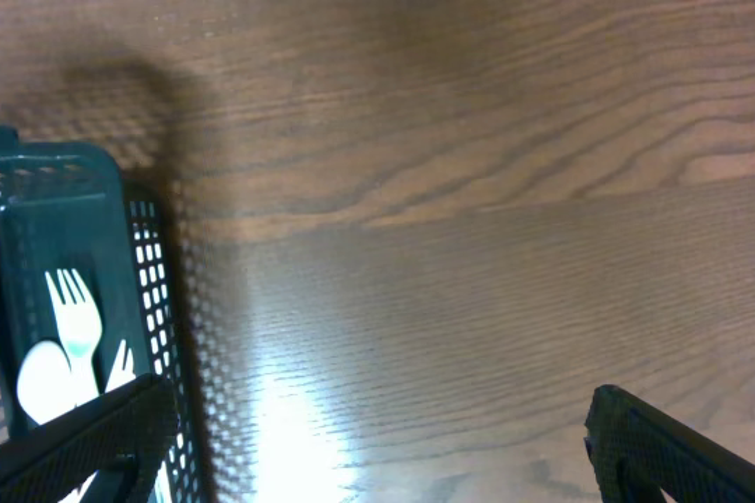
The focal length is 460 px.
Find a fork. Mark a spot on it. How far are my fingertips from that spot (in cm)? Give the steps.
Where the fingertips would meet: at (376, 416), depth: about 9.5 cm
Fork: at (78, 322), depth: about 27.9 cm
Forward = object depth - fingertip depth = 27.9 - 9.5 = 18.4 cm
Right of the fingertips: about -18.5 cm
Down from the fingertips: about 1.0 cm
Distance = sqrt(forward^2 + right^2 + down^2) = sqrt(18.4^2 + (-18.5)^2 + 1.0^2) = 26.1 cm
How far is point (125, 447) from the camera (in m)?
0.081
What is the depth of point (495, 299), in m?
0.309
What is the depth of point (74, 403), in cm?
28.0
